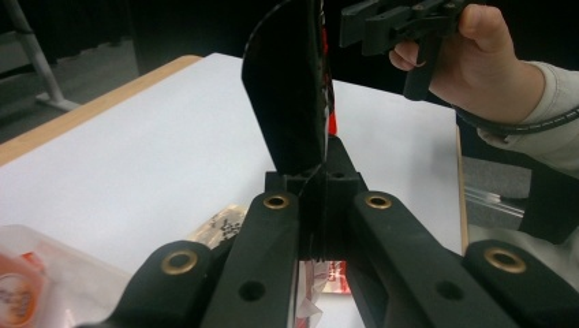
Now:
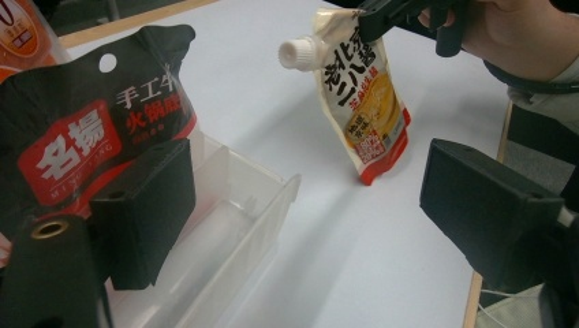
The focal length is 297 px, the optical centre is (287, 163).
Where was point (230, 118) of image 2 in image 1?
[184, 226]
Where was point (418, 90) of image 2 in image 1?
[372, 149]
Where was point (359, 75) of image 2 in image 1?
moved
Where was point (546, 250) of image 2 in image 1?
on the gripper
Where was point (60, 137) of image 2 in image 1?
out of view
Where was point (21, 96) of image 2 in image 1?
moved
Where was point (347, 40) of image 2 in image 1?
moved
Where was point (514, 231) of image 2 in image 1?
on the gripper
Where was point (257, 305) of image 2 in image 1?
out of view
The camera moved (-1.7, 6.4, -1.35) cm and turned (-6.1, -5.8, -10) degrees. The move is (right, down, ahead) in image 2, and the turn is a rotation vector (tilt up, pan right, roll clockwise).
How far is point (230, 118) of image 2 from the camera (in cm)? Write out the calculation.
In image 1: (184, 226)
Lens distortion: small
Without the rotation = (184, 226) rotated by (6.1, 5.8, 10) degrees = (211, 177)
Disparity in y = 177 - 118 = 59 px
Pixels from centre = 177 - 163 = 14 px
Depth = (focal length * move down - pixels from centre * move ahead) / disparity = (297 * 6.4 - 14 * (-1.35)) / 59 = (1900.8 - (-18.9)) / 59 = 1919.7 / 59 = 32.5 cm
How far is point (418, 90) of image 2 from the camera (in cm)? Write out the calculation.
In image 1: (372, 149)
Lens distortion: small
Without the rotation = (372, 149) rotated by (6.1, 5.8, 10) degrees = (410, 135)
Disparity in y = 135 - 90 = 45 px
Pixels from centre = 135 - 163 = -28 px
Depth = (focal length * move down - pixels from centre * move ahead) / disparity = (297 * 6.4 - (-28) * (-1.35)) / 45 = (1900.8 - 37.8) / 45 = 1863 / 45 = 41.4 cm
